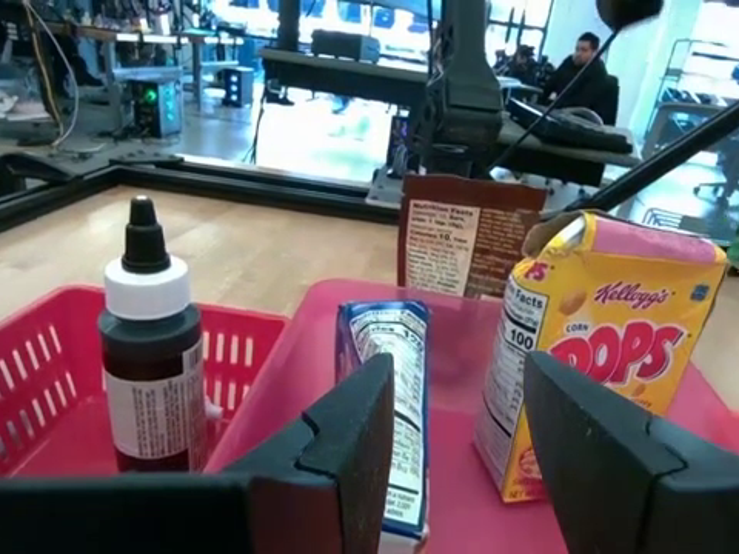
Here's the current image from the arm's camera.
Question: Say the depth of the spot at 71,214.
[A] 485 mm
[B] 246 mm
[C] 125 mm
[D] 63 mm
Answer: A

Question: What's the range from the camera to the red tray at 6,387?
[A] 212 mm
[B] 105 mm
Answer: A

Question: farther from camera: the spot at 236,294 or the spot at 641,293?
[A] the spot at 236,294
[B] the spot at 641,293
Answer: A

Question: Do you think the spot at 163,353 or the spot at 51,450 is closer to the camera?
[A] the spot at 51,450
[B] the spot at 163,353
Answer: B

